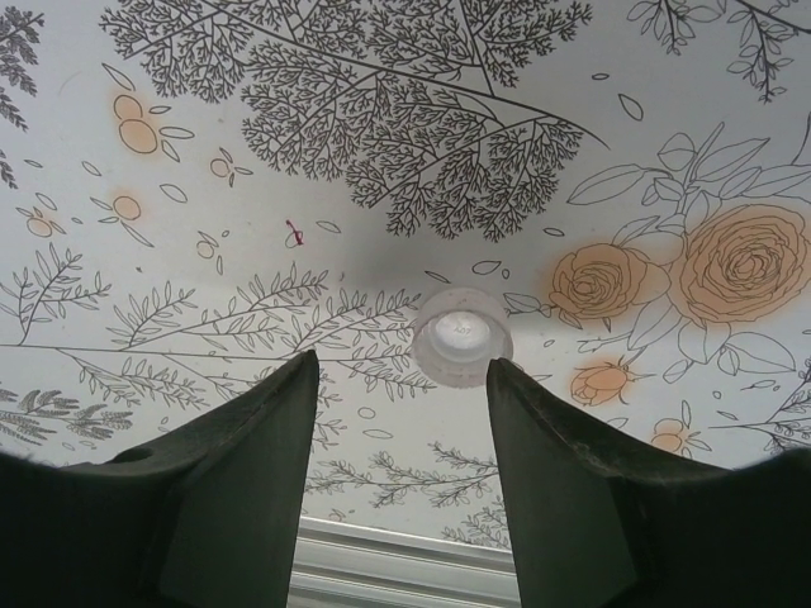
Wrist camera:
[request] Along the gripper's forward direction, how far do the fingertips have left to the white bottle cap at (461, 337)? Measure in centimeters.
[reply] 1.7 centimetres
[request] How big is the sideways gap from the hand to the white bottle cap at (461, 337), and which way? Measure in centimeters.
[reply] 2.0 centimetres right
